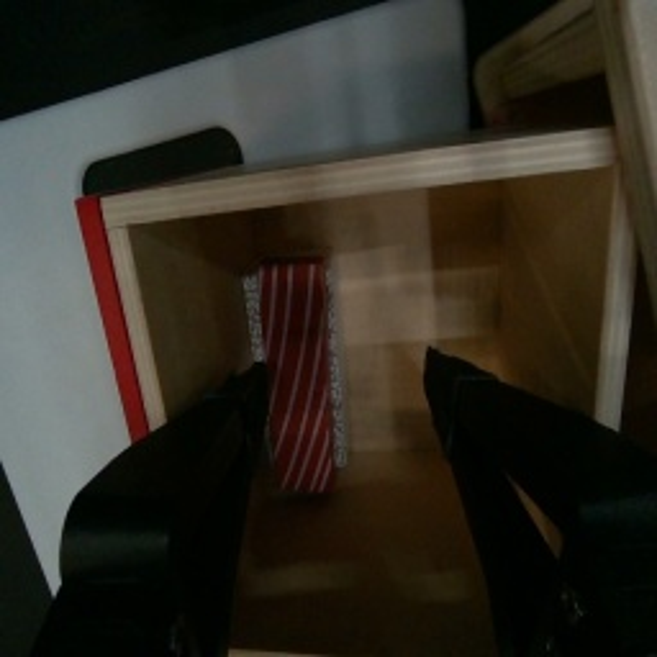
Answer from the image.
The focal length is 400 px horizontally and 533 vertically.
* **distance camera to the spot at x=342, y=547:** 6.3 inches.
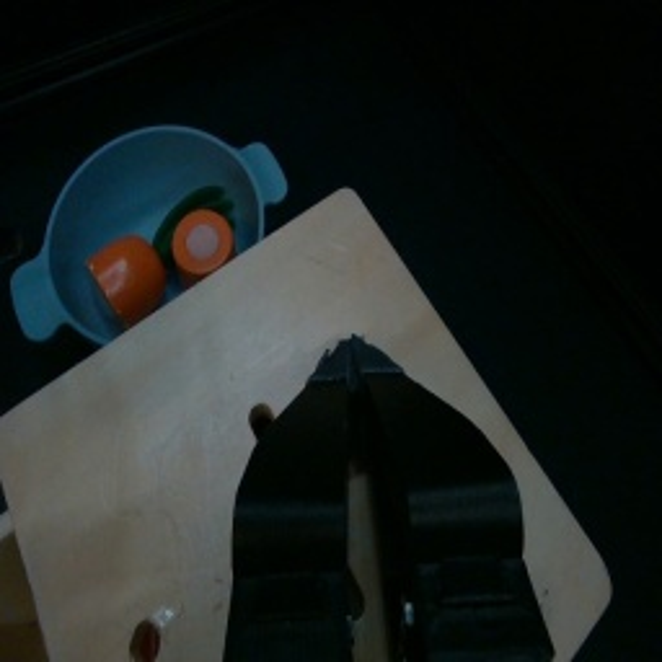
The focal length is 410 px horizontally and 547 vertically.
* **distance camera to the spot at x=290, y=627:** 2.6 inches.
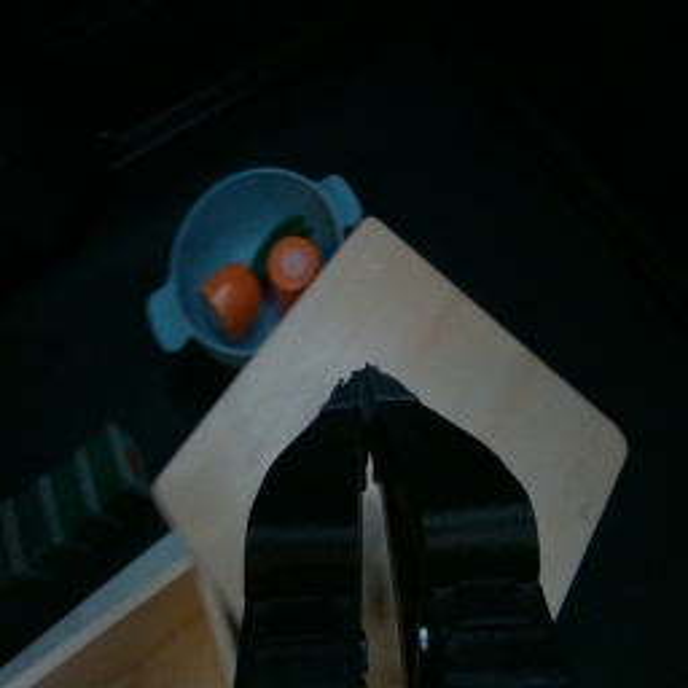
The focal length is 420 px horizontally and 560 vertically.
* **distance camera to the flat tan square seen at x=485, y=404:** 7.1 inches.
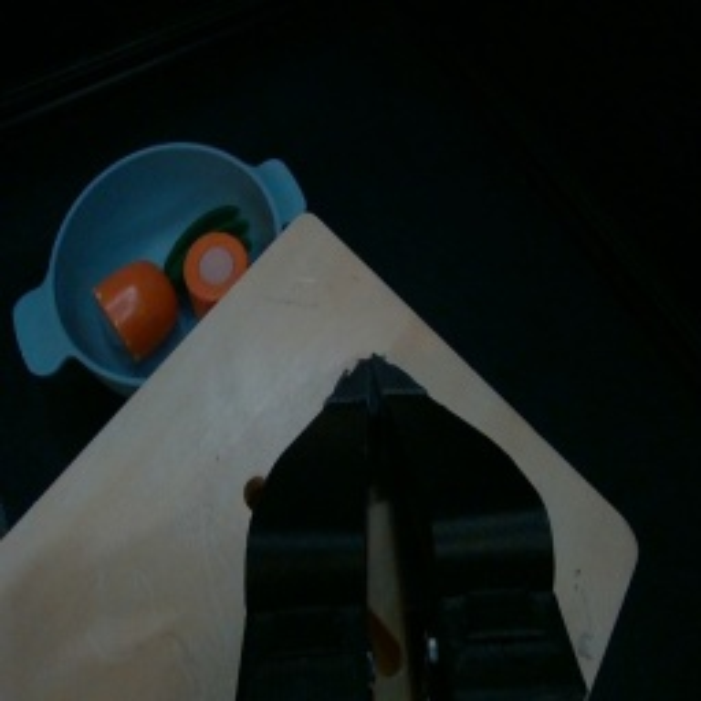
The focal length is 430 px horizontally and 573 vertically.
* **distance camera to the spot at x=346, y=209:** 14.1 inches.
